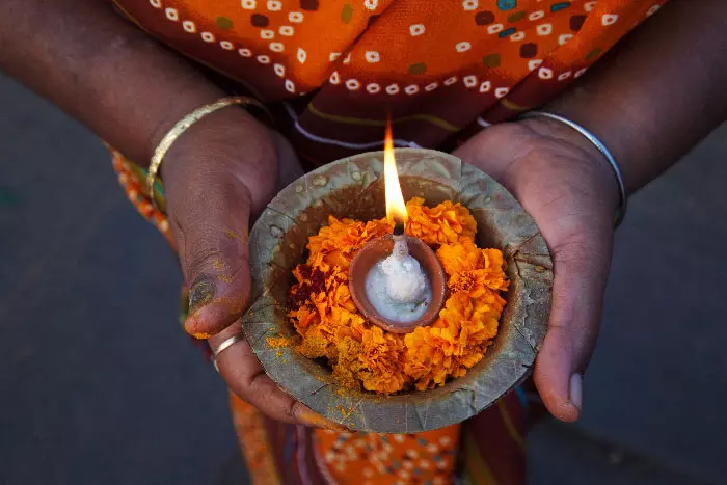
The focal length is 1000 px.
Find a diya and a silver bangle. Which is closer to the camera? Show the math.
Diya: at (396, 288), depth ≈ 41.9 cm
Silver bangle: at (601, 150), depth ≈ 47.5 cm
Depths: 41.9 < 47.5
Answer: diya
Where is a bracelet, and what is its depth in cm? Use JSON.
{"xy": [184, 128], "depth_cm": 47.1}
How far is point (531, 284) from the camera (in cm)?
42.0
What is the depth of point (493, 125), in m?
0.48
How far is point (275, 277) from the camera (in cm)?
42.8
